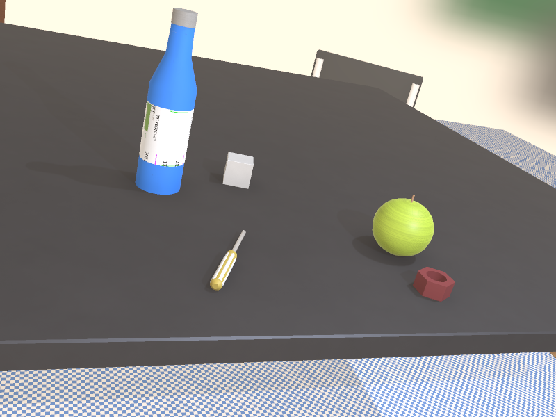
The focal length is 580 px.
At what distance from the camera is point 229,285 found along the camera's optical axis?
0.592 metres

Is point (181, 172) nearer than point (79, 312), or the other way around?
point (79, 312)

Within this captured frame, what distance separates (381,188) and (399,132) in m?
0.473

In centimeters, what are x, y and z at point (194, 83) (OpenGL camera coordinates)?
(-10.5, 15.7, -72.8)

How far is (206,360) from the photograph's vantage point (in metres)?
0.516

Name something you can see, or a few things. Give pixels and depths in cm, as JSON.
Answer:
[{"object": "nut", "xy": [434, 283], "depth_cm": 66.0}, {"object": "bottle", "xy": [169, 110], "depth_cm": 71.5}, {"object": "cube", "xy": [238, 170], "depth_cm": 83.6}, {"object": "screwdriver", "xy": [225, 265], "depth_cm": 60.1}]

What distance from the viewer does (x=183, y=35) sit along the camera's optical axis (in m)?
0.695

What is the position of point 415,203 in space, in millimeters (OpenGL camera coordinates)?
(174, 6, -735)

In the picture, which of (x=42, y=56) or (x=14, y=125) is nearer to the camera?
(x=14, y=125)

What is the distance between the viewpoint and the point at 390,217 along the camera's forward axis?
0.721 metres

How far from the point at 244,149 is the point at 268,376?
0.938 m

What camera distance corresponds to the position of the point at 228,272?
0.599m

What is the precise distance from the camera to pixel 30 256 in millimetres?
559

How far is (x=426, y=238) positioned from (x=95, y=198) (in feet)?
1.349

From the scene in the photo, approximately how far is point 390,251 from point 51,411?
42.40 inches

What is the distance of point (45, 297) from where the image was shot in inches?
19.88

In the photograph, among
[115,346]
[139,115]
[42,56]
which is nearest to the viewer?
[115,346]

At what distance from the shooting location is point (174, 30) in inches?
27.34
